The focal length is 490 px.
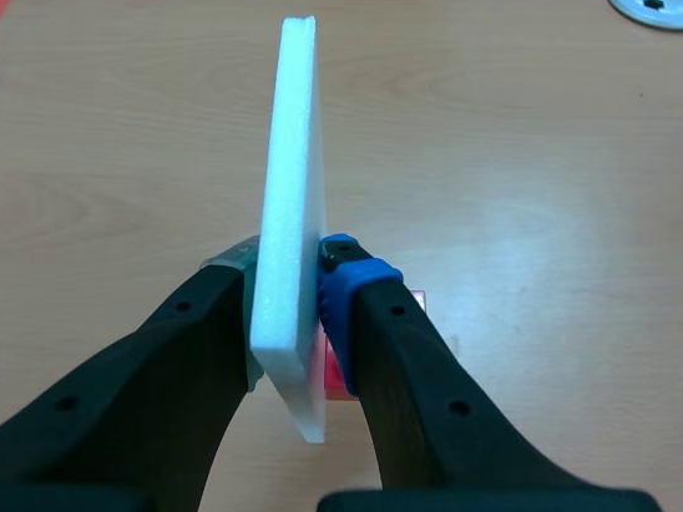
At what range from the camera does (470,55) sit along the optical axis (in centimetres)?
32.2

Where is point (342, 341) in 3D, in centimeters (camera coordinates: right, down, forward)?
(0.0, 1.8, 10.5)

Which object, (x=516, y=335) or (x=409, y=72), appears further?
(x=409, y=72)

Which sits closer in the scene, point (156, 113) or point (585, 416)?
point (585, 416)

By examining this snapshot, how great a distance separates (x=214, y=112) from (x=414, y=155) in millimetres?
127

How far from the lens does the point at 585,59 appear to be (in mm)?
317

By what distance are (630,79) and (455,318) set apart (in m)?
0.210

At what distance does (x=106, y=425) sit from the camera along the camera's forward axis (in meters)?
0.063

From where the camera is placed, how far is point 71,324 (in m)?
0.238

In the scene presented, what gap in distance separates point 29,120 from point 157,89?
3.19 inches

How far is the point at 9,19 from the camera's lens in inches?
14.00

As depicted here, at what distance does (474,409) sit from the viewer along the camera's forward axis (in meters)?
0.065

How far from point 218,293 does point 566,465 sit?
0.176 m

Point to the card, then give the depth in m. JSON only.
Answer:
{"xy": [296, 194], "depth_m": 0.090}

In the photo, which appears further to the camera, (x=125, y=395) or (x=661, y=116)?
(x=661, y=116)

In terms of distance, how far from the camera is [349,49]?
0.328 meters

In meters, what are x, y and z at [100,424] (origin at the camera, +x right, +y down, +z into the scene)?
(-0.030, 0.021, 0.062)

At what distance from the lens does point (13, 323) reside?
0.239 m
